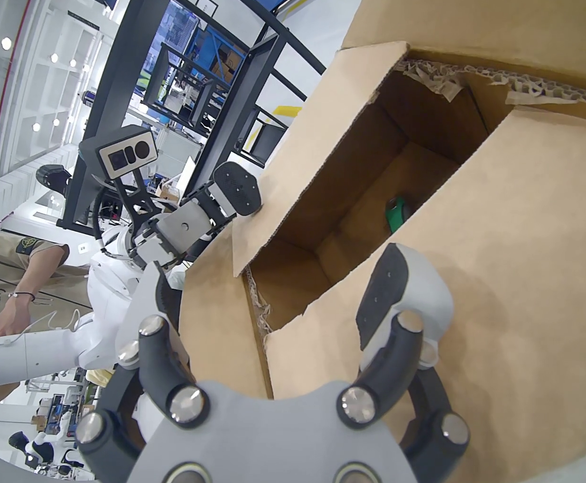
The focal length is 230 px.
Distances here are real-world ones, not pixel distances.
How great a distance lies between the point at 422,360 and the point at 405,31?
0.680 ft

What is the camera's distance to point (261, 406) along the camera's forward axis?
0.198 ft

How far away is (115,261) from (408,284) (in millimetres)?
342

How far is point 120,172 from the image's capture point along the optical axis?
21.9cm

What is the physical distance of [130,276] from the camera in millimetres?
296

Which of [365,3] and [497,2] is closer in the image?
[497,2]

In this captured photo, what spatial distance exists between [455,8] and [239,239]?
25.2 centimetres

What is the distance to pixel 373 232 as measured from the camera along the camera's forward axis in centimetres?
31.6

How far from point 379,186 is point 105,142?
1.070ft

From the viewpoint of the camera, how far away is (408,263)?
0.078m

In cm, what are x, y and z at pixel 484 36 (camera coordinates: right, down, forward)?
(9.9, -10.6, 10.5)

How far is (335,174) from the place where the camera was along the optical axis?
31.3 cm

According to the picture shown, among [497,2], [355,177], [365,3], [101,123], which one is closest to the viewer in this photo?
[497,2]

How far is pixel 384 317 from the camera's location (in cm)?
7.4

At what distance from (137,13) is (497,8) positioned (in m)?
0.709

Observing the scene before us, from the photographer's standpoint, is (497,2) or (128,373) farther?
(497,2)

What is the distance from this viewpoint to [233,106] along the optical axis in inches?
31.69

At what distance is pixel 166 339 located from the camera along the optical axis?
0.070 meters

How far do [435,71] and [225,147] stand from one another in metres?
0.647

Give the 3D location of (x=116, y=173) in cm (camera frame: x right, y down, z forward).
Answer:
(-17.2, -6.5, 21.6)

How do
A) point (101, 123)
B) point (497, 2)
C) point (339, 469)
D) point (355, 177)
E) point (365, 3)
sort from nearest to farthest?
point (339, 469)
point (497, 2)
point (365, 3)
point (355, 177)
point (101, 123)

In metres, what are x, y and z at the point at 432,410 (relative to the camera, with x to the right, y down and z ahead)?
(0.042, 0.051, 0.068)

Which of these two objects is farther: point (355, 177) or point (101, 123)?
point (101, 123)
